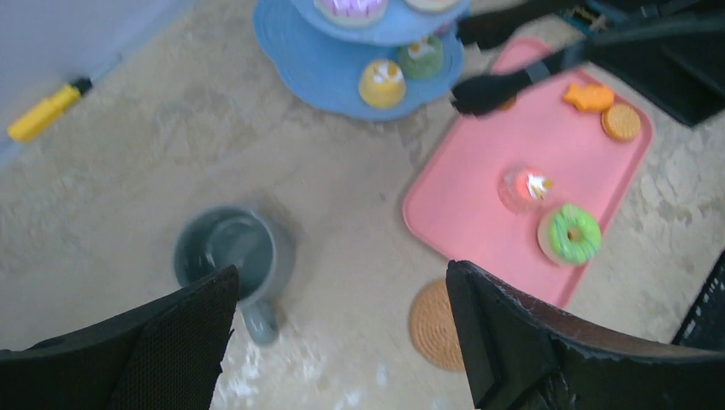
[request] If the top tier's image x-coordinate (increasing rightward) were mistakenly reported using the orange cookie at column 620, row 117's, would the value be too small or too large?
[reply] Too large
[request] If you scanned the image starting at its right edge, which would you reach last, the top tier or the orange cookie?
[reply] The top tier
